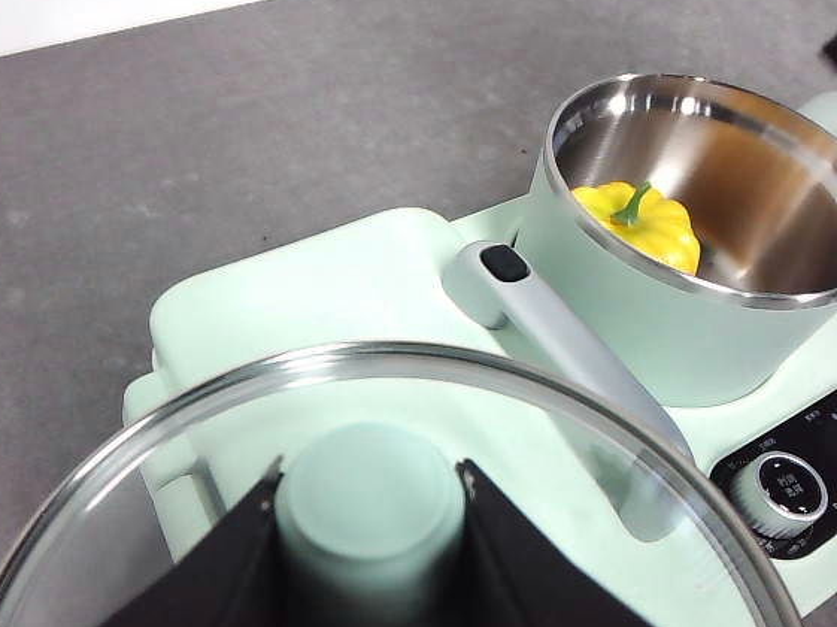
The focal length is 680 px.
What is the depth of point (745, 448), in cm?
32.3
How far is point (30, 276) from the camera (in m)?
0.43
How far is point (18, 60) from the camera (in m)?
0.56
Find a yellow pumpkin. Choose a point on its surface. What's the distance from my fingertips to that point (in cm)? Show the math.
Where the fingertips would meet: pixel (370, 461), depth ≈ 13.3 cm
Yellow pumpkin: pixel (639, 226), depth ≈ 33.9 cm
Ahead = object depth - fingertip depth = 33.9 - 13.3 = 20.6 cm
Right of the fingertips ≈ 13.4 cm
Down from the fingertips ≈ -7.6 cm
Total distance = √(ahead² + right² + down²) = √(20.6² + 13.4² + (-7.6)²) = 25.7 cm
